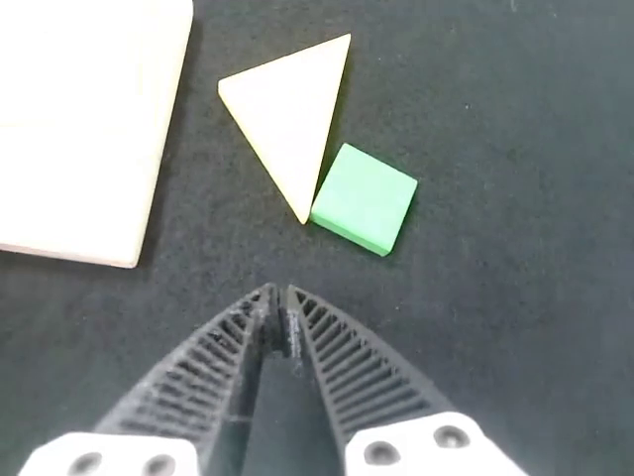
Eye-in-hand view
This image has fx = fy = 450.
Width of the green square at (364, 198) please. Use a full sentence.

The green square at (364, 198) is roughly 0.036 metres across.

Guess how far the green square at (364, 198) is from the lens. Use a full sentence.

The depth of the green square at (364, 198) is 0.180 metres.

